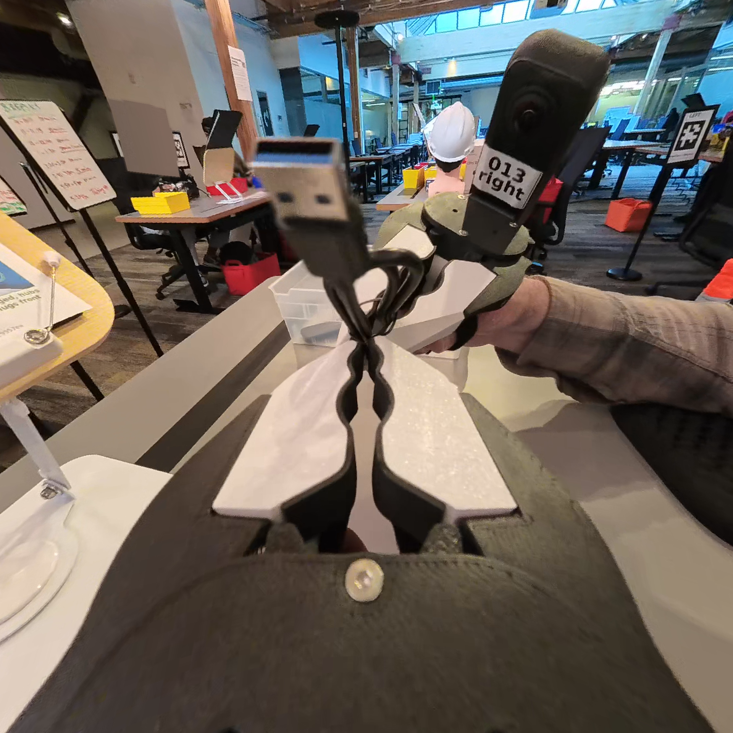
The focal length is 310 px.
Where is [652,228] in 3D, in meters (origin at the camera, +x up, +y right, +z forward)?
(1.581, 3.278, 3.523)

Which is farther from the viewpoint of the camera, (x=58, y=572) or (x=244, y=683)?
(x=58, y=572)

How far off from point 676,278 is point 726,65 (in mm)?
5614

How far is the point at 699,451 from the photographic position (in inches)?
10.99

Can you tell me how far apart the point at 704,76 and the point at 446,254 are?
841.2 centimetres

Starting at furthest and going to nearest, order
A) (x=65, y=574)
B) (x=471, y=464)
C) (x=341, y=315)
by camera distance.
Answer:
(x=65, y=574)
(x=341, y=315)
(x=471, y=464)

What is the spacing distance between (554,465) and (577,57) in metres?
0.30

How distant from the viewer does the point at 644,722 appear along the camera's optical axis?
37 millimetres

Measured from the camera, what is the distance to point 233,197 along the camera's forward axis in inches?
96.41

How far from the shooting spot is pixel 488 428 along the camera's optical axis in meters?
0.08

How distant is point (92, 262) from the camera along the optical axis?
3827 mm

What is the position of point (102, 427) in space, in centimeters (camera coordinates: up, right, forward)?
(-7.5, -32.6, 38.0)

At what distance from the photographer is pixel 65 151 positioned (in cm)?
112.9

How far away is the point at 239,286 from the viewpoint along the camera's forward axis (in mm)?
2628

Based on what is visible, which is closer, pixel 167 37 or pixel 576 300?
pixel 576 300

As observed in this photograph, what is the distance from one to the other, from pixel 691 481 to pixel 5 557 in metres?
0.57

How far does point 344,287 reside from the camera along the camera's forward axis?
8.1 centimetres

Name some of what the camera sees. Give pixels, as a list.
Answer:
- clear plastic bin (301, 301)
